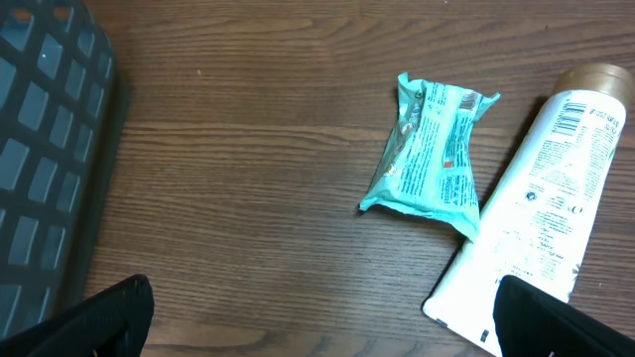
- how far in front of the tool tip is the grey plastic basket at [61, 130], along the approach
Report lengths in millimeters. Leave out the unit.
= 123
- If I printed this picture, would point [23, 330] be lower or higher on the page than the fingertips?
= lower
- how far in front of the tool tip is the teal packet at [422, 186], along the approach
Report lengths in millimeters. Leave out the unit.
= 124
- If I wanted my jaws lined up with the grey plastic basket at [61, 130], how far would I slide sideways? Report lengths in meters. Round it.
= 0.16 to the left
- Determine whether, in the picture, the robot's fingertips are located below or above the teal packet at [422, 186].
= below
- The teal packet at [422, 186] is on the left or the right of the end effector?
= right
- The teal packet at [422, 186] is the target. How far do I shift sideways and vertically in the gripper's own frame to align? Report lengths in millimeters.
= 70 to the right, 28 down
